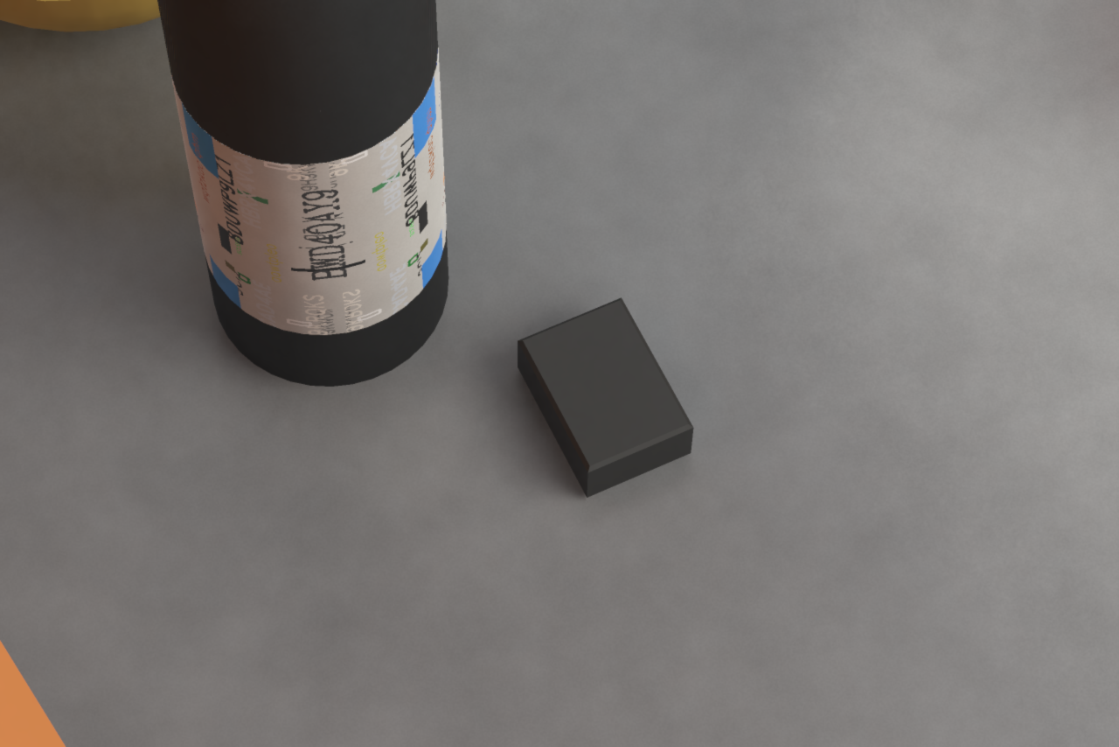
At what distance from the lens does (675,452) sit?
3.622 ft

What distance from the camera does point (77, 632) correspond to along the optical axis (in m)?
1.078

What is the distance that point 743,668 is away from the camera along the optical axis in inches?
42.27

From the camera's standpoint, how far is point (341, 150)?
0.983m

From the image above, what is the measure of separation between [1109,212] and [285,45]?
376 mm

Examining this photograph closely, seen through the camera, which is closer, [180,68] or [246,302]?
[180,68]

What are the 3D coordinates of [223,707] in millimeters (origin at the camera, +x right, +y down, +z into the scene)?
(-117, 116, 1065)

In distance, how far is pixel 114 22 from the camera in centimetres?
113.9

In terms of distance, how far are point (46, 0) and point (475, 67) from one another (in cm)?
17.2

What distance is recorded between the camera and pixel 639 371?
3.613ft

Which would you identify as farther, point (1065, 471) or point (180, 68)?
point (1065, 471)

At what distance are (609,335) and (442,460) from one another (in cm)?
7.5

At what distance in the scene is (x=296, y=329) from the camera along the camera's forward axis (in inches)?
42.76

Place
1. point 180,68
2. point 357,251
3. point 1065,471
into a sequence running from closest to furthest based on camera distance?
1. point 180,68
2. point 357,251
3. point 1065,471

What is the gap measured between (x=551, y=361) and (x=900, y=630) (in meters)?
0.157

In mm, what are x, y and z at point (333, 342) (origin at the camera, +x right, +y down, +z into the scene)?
(-81, -11, 1094)

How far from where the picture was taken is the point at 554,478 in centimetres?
110.7

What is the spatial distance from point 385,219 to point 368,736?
18.0cm

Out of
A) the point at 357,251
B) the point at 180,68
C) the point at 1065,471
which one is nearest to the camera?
the point at 180,68

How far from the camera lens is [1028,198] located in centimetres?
116.3

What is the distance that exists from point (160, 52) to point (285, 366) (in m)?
0.154

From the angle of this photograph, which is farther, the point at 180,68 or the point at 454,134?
the point at 454,134

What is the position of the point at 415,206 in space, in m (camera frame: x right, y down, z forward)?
(-0.049, -0.057, 1.044)
